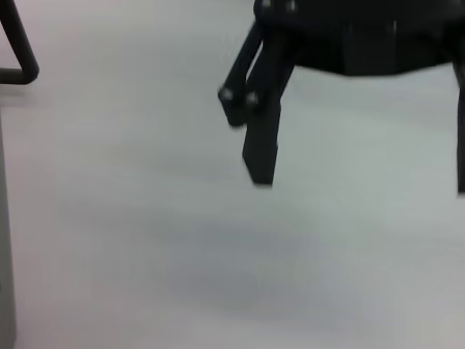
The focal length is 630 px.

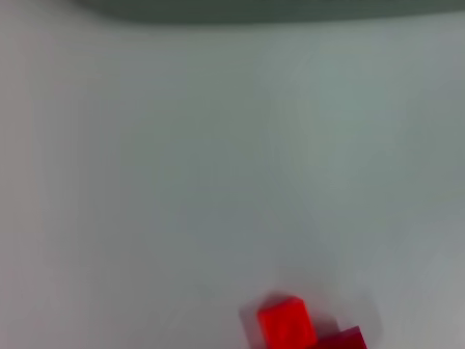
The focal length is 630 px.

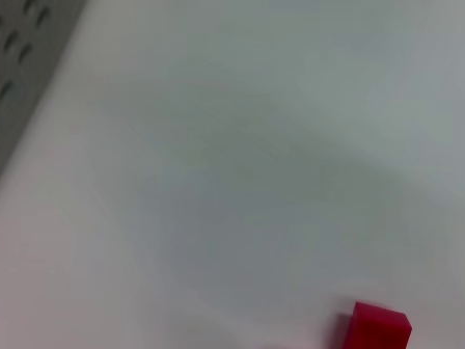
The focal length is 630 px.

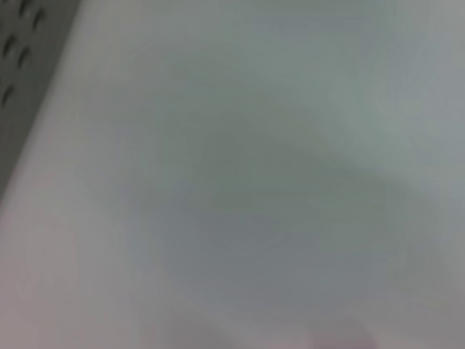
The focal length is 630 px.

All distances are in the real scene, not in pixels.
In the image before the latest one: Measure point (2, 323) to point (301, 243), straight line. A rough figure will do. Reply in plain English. roughly 9 centimetres
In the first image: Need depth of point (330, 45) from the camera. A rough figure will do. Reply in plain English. Depth: 25 centimetres.
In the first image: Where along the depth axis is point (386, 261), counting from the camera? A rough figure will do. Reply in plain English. Maybe 39 centimetres.
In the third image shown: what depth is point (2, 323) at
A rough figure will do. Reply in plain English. 19 centimetres from the camera.
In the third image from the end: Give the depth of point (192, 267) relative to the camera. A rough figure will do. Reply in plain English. About 22 centimetres.
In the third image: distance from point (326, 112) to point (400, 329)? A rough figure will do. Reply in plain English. Straight line: 7 centimetres.
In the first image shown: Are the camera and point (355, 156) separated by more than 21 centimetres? yes
